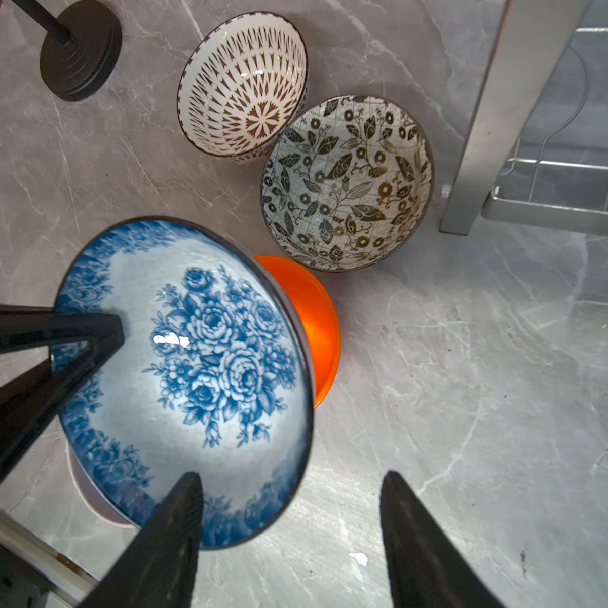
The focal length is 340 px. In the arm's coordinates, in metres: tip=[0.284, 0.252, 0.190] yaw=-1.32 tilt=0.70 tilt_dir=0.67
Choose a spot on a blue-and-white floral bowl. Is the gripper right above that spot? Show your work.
Blue-and-white floral bowl: pixel (205, 357)
Going straight down, the gripper lands at: (315, 468)
Gap right in the image ≈ -0.063 m
Gap up in the image ≈ 0.035 m
Image right, in the arm's axes = (cos(yaw), sin(yaw)) = (cos(-1.32), sin(-1.32)) = (0.248, -0.969)
Image up, in the arm's axes = (-sin(yaw), cos(yaw)) = (0.969, 0.248)
Move = gap right × image right + gap up × image up = -0.063 × (0.248, -0.969) + 0.035 × (0.969, 0.248) = (0.018, 0.070) m
Target = tip + move = (0.284, 0.252) + (0.018, 0.070) = (0.302, 0.322) m
Length of the move = √(0.018² + 0.070²) = 0.072 m
Lined up (within 0.02 m)? 0.072 ≥ 0.02, so no
